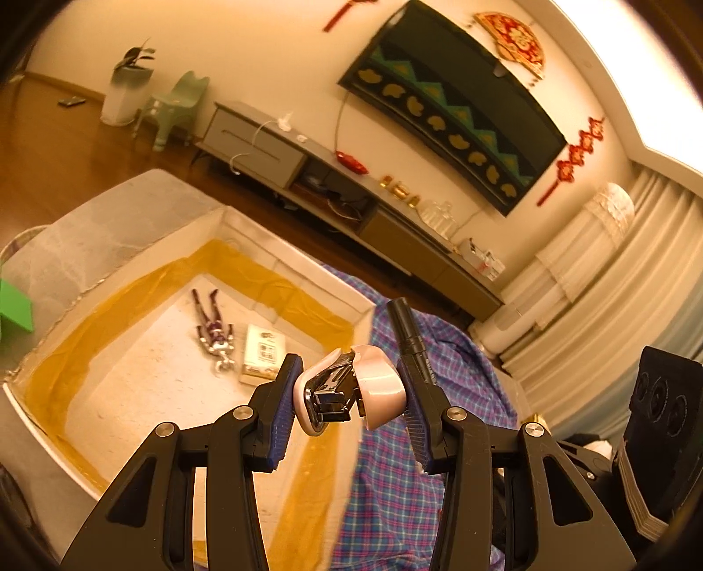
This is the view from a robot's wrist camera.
is the pink stapler @ (378, 387) nearer to camera compared to the point @ (262, 352)
Answer:
yes
The pink stapler @ (378, 387) to the spot at (131, 345), how far in mm? Just the number.
Answer:
275
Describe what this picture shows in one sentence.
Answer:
A black gripper holds a pink and silver object over an open white box lined with brown tape, in a living room with a long low cabinet and red decorations on the wall.
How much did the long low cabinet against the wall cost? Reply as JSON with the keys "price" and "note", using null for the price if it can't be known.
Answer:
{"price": null, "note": "The photo doesn't show what the cabinet cost, so I can't tell."}
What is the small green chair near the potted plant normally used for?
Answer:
Sitting on
